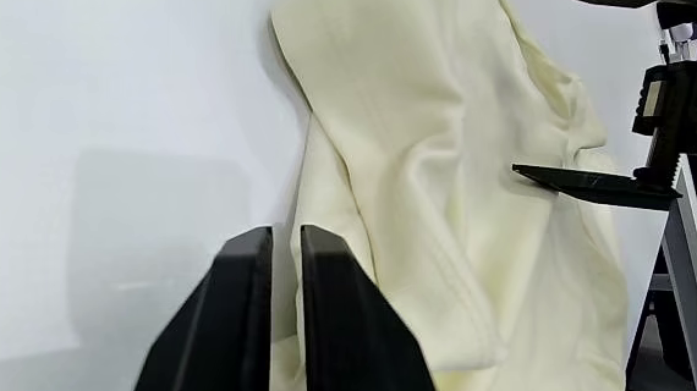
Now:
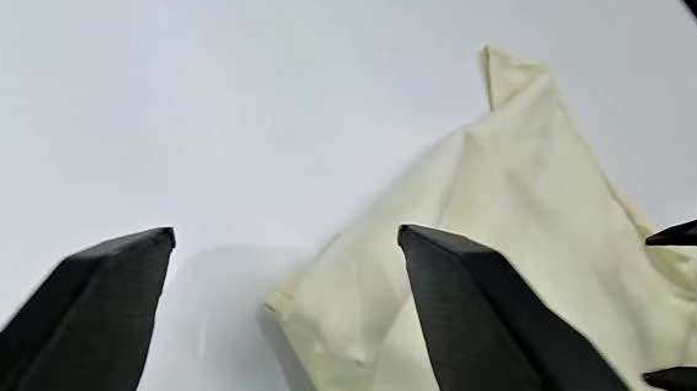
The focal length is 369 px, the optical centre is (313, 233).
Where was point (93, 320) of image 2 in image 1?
on the gripper
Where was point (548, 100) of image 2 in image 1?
out of view
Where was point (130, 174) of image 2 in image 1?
out of view
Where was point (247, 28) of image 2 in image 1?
out of view
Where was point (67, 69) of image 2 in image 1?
out of view
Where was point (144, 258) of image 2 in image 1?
on the gripper
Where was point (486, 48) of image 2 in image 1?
out of view
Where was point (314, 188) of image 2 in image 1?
out of view
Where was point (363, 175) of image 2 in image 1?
out of view
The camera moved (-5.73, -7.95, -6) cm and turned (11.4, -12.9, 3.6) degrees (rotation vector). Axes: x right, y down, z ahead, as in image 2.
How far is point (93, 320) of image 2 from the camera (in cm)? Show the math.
In image 1: it moves with the camera, so can't triangulate
Depth ~ 6.3 cm
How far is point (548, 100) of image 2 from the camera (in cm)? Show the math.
In image 1: out of view, so can't triangulate
Depth ~ 30.6 cm
